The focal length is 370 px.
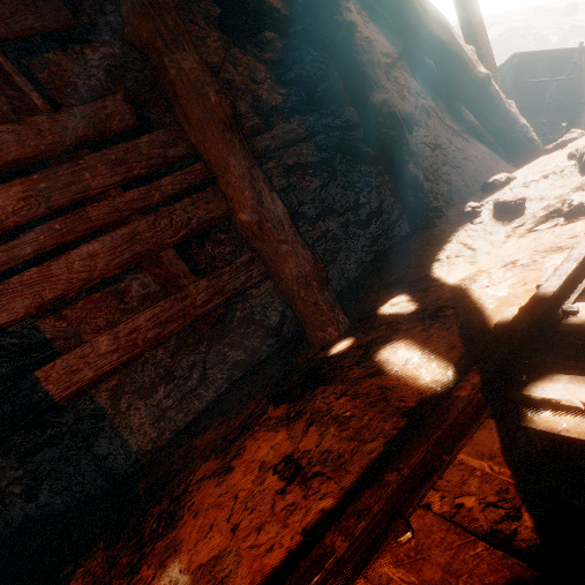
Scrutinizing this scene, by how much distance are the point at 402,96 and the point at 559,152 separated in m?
1.78

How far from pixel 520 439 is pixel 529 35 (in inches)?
2299

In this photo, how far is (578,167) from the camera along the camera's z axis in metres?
3.42

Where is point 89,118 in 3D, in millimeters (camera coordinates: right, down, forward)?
(-1297, -1115, 2363)

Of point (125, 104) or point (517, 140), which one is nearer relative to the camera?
point (125, 104)

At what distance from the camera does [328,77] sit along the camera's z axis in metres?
3.79

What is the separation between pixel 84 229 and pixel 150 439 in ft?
5.75

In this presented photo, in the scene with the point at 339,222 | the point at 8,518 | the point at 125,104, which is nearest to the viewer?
the point at 125,104

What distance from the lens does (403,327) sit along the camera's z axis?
7.31 feet

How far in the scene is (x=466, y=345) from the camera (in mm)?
1810

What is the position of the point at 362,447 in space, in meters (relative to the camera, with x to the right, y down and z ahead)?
(0.28, 0.61, 1.46)

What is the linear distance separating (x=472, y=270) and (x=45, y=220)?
10.3 feet

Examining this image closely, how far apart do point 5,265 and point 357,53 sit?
3386 mm

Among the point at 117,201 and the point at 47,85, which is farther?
the point at 47,85

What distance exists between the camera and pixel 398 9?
4003 millimetres

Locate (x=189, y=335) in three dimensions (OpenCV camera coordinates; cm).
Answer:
(-93, 38, 335)

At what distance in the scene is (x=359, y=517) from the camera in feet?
3.63

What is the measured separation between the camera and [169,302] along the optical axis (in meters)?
2.48

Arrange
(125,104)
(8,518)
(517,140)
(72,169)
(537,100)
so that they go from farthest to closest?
(537,100) → (517,140) → (8,518) → (125,104) → (72,169)

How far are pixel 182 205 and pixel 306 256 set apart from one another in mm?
937

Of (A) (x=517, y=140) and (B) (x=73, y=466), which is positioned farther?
(A) (x=517, y=140)

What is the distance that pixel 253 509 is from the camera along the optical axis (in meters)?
1.46

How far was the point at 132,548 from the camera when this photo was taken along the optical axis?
1.80 m
